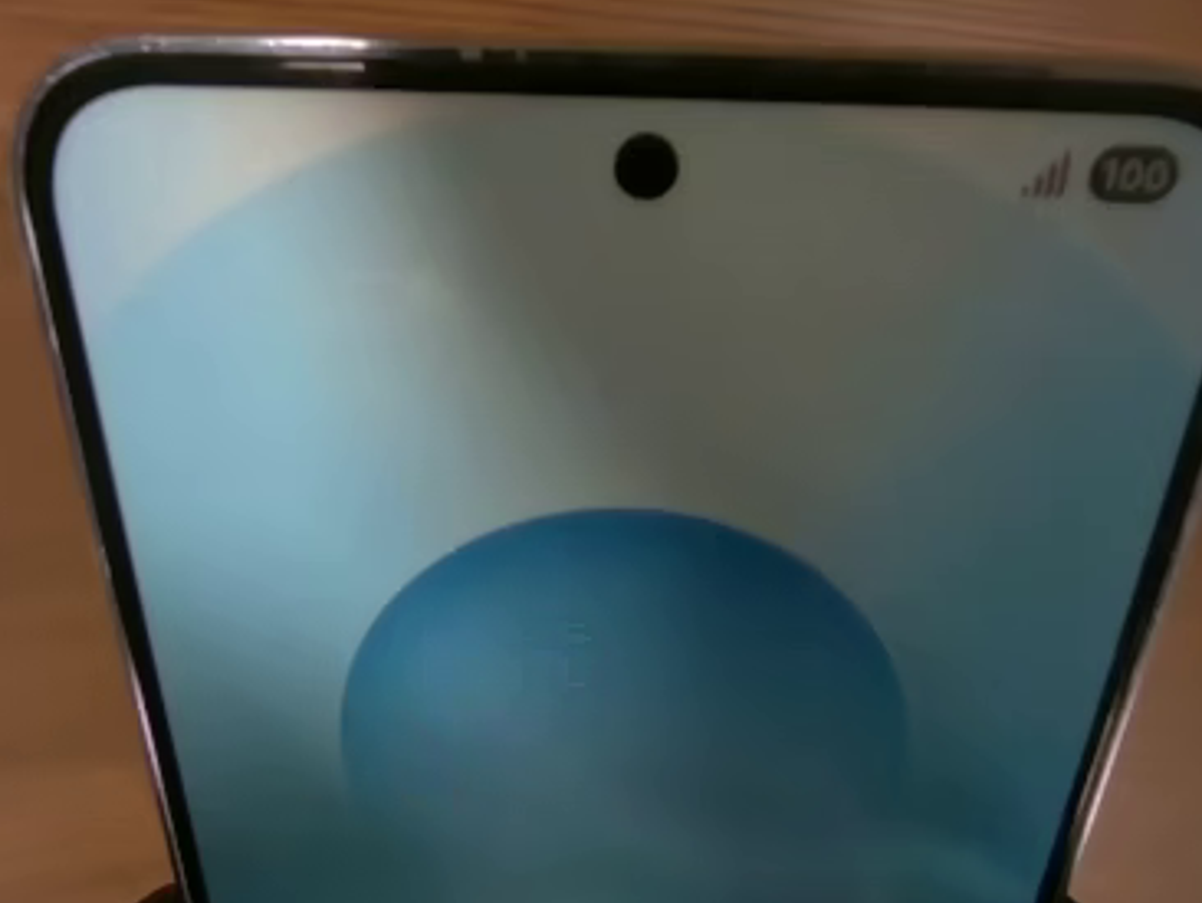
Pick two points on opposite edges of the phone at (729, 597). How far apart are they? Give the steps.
True span ≈ 7.1 cm
Edge pixels: (116, 597), (1157, 597)
Apparent span = 1157 - 116 = 1041 px
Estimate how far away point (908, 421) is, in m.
0.067
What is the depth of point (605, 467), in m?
0.068
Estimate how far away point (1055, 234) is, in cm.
6.2
